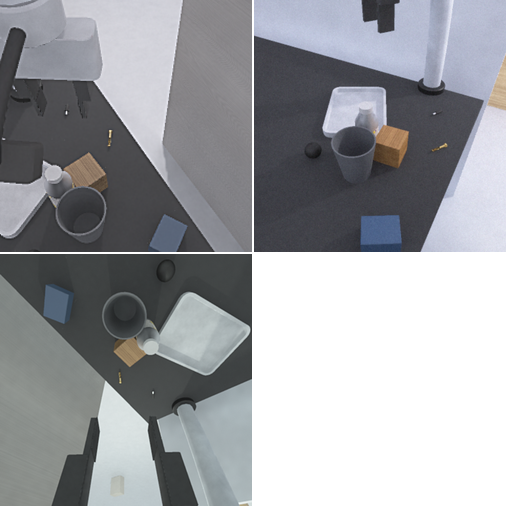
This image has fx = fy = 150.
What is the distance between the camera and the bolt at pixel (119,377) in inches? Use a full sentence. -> The bolt at pixel (119,377) appears at a camera distance of 19.5 in.
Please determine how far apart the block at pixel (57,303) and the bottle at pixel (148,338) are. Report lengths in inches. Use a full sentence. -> Measured in 3D, the distance from the block at pixel (57,303) to the bottle at pixel (148,338) is 8.9 in.
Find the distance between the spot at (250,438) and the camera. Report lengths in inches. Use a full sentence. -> The depth of the spot at (250,438) is 20.6 in.
